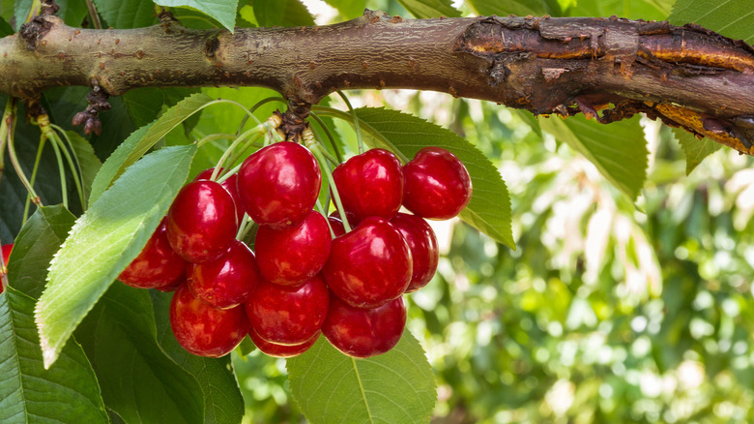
The red cherry located at column 368, row 264 measures 2.4 cm across.
When the knot on branch located at column 93, row 110 and the cluster of cherries located at column 302, row 252 are compared by camera distance, the farther is the knot on branch.
For the green leaf located at column 106, row 243 versus the cherry stem located at column 328, row 172, closer to the camera is the green leaf.
